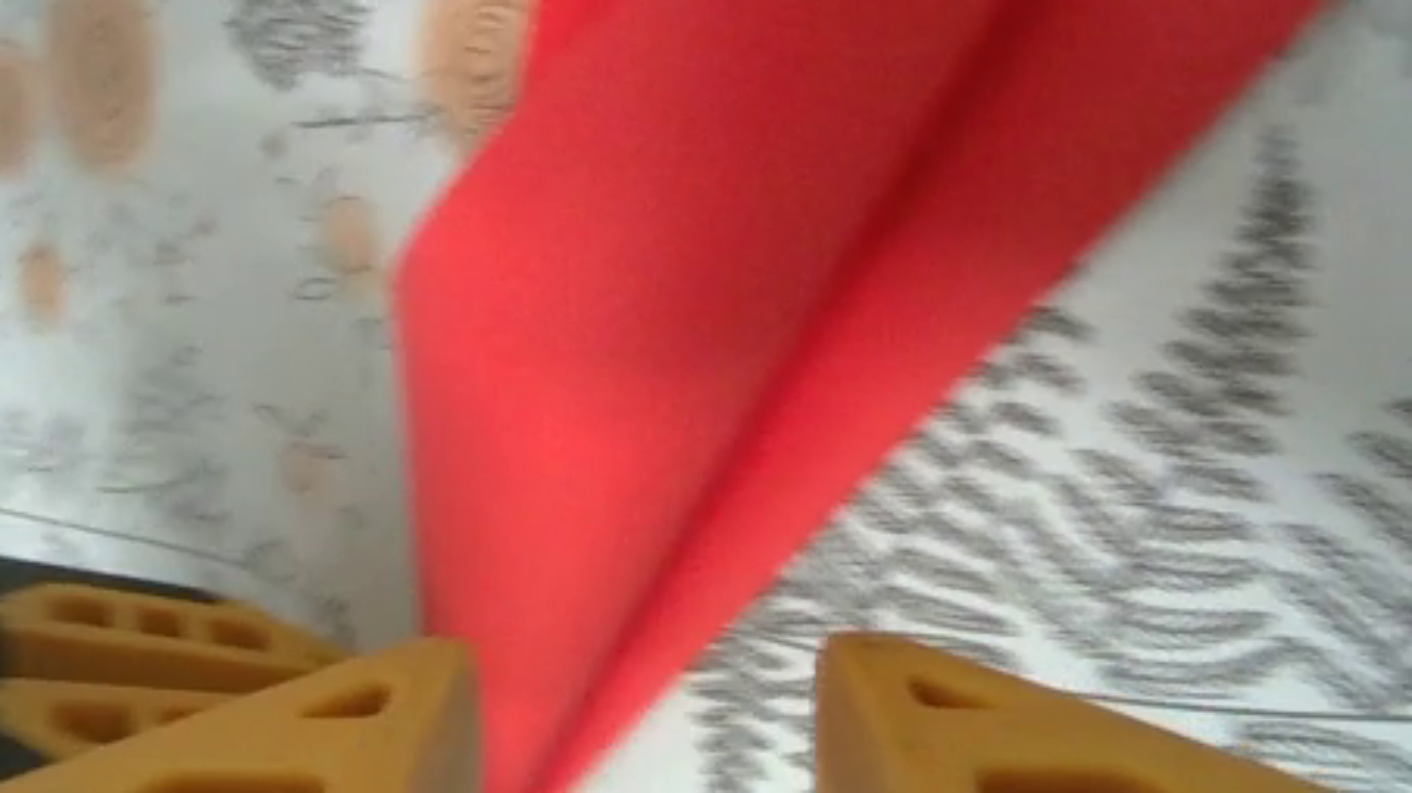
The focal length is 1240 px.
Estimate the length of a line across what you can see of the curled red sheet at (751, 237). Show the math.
Actual size ≈ 6.4 cm
Edges: (537, 31), (927, 405)
Size in pixels = √((927 − 537)² + (405 − 31)²) = 540 px
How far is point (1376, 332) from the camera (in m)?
0.10
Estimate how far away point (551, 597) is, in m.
0.15
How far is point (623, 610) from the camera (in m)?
0.15
